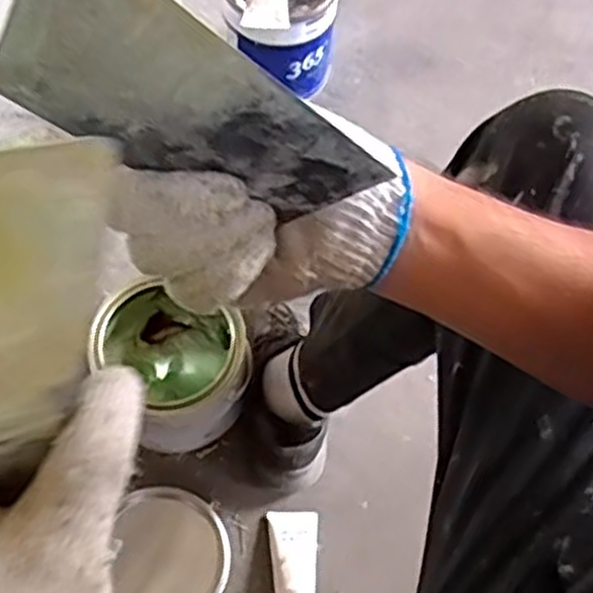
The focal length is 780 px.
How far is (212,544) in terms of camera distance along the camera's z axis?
0.837 meters

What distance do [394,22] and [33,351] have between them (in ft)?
3.534

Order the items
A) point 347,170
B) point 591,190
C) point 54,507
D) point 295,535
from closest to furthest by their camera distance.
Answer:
point 54,507 < point 347,170 < point 591,190 < point 295,535

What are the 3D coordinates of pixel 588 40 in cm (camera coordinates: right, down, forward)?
(45.3, -39.6, 122.2)

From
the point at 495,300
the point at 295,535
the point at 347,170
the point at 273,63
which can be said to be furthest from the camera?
the point at 273,63

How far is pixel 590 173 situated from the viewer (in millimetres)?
517

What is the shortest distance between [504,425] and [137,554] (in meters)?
0.497

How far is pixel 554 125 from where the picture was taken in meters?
0.529

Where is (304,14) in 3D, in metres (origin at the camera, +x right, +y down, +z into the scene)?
(0.010, -0.355, 0.991)

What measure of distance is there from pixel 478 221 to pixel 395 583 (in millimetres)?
587

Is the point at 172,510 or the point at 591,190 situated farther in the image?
the point at 172,510

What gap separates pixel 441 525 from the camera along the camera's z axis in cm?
48.9

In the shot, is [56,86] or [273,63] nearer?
[56,86]

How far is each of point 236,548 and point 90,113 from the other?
2.190 ft

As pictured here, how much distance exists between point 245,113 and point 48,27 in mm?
66

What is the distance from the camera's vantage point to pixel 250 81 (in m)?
0.242

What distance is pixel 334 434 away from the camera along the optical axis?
2.929 feet

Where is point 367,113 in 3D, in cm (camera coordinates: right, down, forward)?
(10.4, -26.6, 114.5)

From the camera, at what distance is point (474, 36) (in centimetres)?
118.9

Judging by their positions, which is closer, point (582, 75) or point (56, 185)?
point (56, 185)

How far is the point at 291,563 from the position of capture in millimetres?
816

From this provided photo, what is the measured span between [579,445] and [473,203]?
196 mm

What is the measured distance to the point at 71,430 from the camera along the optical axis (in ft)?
0.799
